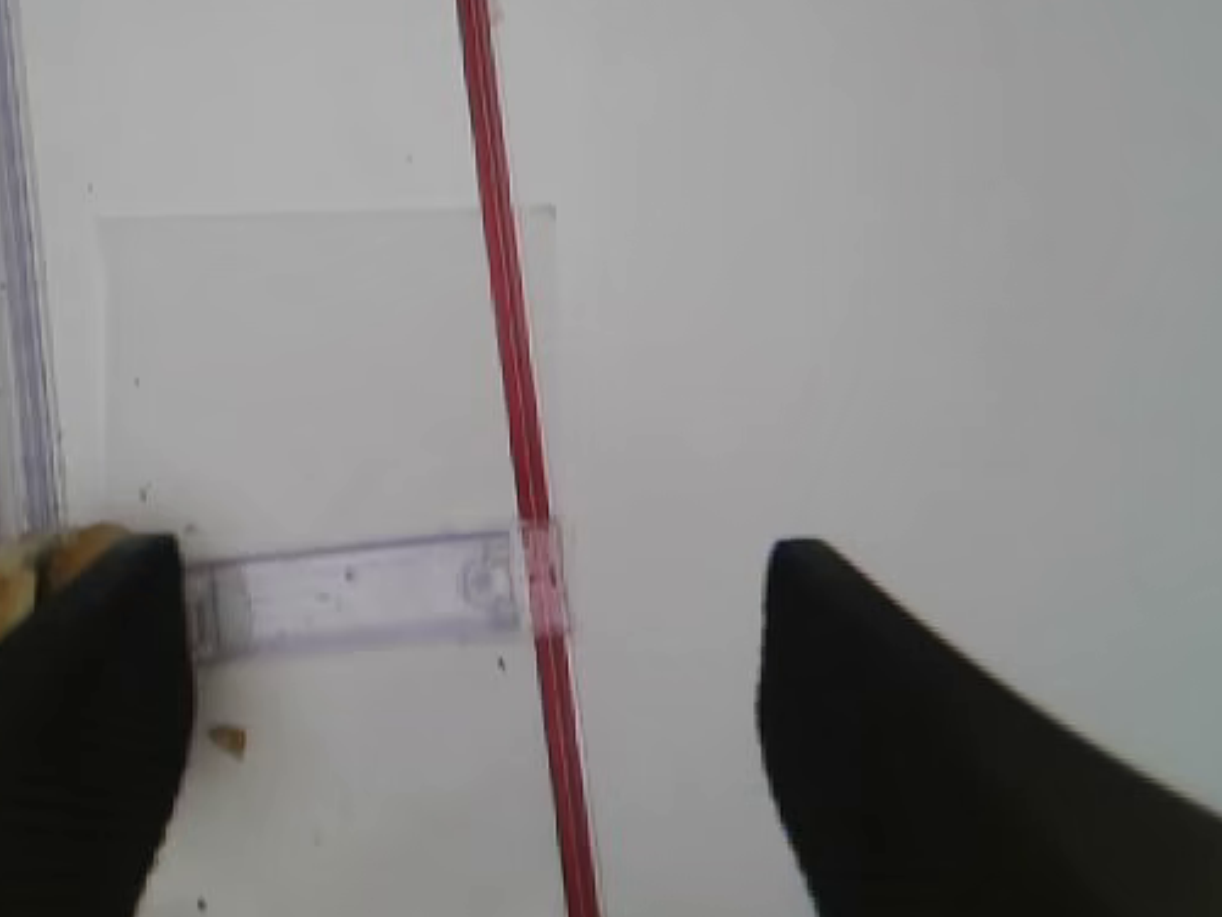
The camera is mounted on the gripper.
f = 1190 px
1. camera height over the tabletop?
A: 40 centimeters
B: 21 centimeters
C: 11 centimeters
A
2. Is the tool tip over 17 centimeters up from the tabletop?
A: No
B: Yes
B
